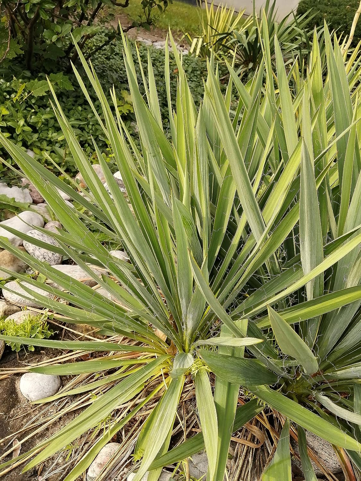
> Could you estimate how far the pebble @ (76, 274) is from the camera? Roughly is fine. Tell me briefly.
From where the picture was taken, the pebble @ (76, 274) is about 111 cm away.
